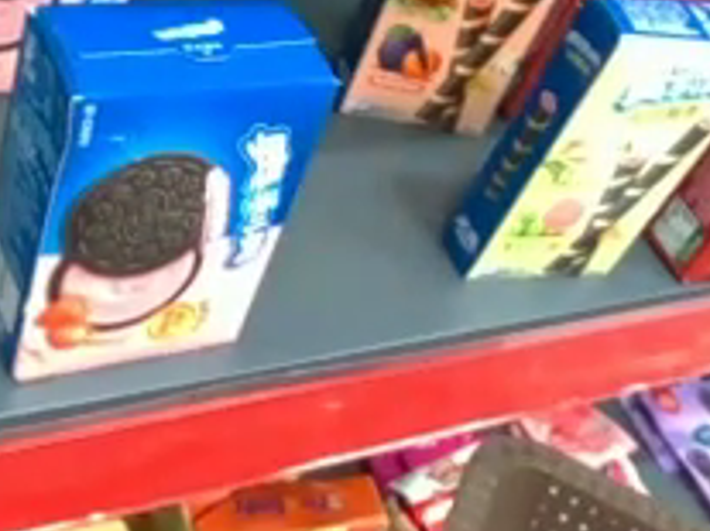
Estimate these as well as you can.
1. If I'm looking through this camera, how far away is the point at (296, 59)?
Around 38.0 centimeters.
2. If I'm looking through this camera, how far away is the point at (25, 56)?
Around 36.8 centimeters.
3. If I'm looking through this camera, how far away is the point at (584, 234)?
Around 55.8 centimeters.
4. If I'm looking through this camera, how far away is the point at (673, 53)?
Around 47.3 centimeters.
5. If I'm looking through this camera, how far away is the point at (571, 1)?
Around 62.0 centimeters.
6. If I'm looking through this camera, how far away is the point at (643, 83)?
Around 48.3 centimeters.
